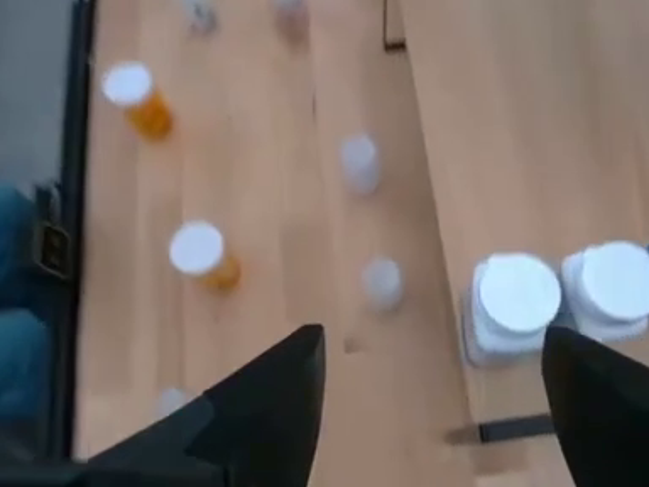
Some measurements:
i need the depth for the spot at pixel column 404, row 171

21.1 inches

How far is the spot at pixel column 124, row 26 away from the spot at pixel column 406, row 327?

17.9 inches

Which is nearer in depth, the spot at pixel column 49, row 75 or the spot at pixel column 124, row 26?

the spot at pixel column 124, row 26

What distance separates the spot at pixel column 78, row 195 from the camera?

22.4 inches

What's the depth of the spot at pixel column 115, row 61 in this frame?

24.5 inches

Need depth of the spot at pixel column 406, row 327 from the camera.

19.0 inches

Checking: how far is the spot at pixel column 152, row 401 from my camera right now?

19.2 inches

